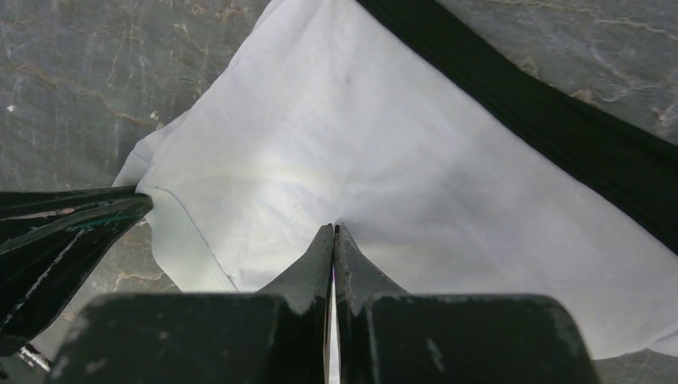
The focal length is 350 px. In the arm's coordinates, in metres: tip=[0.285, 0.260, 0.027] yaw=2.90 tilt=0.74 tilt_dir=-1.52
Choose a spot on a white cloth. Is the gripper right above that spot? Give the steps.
White cloth: at (330, 135)
Spot straight below the gripper: (340, 224)
Error right in the image ≈ -0.004 m
Error up in the image ≈ 0.041 m
Image right, in the arm's axes = (cos(yaw), sin(yaw)) = (cos(2.90), sin(2.90)) = (-0.971, 0.239)
Image up, in the arm's axes = (-sin(yaw), cos(yaw)) = (-0.239, -0.971)
Move = error right · image right + error up · image up = -0.004 · (-0.971, 0.239) + 0.041 · (-0.239, -0.971) = (-0.006, -0.041) m
New position = tip + move = (0.285, 0.260) + (-0.006, -0.041) = (0.279, 0.219) m
Length of the move = √((-0.006)² + (-0.041)²) = 0.041 m
Lined up (within 0.02 m)? 0.041 ≥ 0.02, so no
